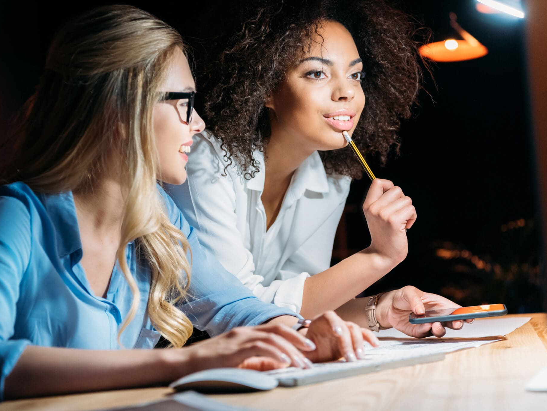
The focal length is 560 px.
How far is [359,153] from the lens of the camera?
1528 millimetres

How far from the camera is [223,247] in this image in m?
1.54

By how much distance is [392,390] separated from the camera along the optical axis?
67cm

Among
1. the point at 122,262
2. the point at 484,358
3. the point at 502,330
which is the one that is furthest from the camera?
the point at 502,330

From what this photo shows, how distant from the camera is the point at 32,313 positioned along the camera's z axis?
943mm

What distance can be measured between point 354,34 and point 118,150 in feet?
3.41

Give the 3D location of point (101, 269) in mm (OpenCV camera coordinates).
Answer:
(-332, 124, 1087)

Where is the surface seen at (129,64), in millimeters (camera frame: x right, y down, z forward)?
(-273, -267, 1065)

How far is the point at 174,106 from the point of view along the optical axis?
3.75ft

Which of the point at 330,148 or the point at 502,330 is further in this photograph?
the point at 330,148

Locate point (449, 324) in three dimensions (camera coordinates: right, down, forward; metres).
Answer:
(0.37, 0.25, 1.18)

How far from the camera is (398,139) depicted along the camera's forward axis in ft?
7.16

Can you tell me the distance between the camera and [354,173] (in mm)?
1973

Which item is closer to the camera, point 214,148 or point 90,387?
point 90,387

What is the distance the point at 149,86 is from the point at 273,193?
83cm

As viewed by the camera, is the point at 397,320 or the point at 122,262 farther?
the point at 397,320

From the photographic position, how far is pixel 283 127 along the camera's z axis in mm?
1684

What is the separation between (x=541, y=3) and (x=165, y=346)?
177cm

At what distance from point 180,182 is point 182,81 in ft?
0.69

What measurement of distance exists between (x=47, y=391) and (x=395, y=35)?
5.05ft

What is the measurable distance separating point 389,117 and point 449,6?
4.82 feet

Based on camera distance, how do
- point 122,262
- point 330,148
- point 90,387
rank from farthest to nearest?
point 330,148 > point 122,262 > point 90,387

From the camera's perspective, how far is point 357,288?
1519mm
